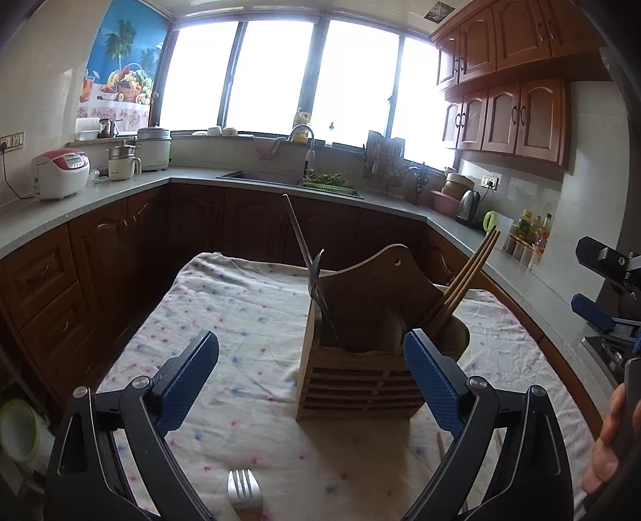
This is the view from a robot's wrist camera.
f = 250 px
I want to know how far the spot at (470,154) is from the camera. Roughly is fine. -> Depth: 1.4 m.
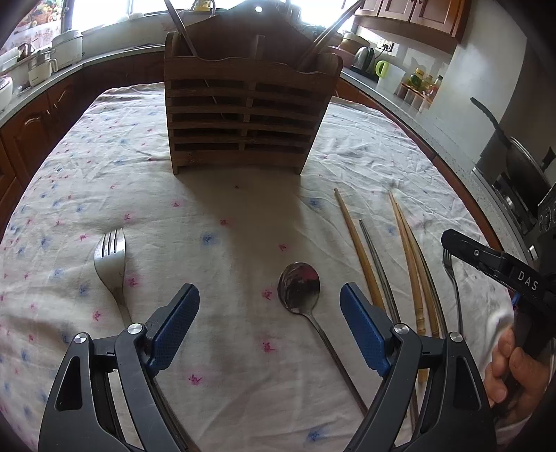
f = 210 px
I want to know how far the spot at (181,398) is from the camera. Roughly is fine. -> Depth: 0.1 m.
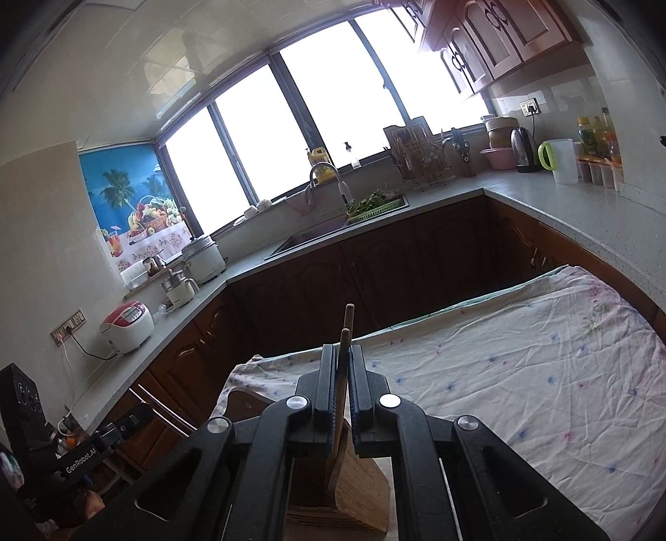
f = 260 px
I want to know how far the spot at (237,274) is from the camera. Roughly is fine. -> Depth: 1.4 m.
